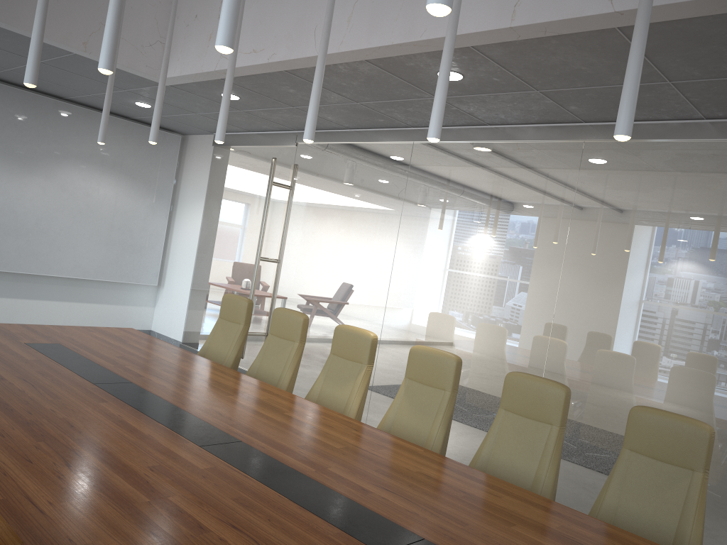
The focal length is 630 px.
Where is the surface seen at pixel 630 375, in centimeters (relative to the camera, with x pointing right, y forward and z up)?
(222, 525, -86)

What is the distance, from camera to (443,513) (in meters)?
2.79

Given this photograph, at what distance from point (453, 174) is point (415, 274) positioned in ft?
3.76

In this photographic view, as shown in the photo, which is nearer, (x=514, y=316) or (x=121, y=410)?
(x=121, y=410)

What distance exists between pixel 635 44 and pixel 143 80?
5.74 metres

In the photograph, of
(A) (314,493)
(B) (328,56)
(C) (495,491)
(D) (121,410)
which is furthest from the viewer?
(B) (328,56)

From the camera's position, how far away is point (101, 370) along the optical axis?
14.2 ft

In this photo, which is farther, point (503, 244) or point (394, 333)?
point (394, 333)

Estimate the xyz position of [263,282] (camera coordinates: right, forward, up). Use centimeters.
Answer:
(-138, 863, -14)

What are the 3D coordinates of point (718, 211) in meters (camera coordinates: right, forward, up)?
(2.78, 4.93, 0.48)

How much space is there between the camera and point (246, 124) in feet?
28.1

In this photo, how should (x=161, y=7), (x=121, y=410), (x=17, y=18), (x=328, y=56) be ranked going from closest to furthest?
(x=121, y=410) → (x=328, y=56) → (x=17, y=18) → (x=161, y=7)

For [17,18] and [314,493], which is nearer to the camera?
[314,493]

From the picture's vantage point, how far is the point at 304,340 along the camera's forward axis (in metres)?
5.45

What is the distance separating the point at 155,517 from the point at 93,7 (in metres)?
5.50

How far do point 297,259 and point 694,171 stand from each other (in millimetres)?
4771

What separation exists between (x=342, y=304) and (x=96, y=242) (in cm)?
430

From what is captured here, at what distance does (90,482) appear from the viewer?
2486mm

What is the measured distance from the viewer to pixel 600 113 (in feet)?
17.5

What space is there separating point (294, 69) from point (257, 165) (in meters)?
3.60

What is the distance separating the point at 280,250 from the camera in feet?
27.7

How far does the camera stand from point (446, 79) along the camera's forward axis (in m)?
3.31

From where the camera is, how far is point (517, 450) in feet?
12.7
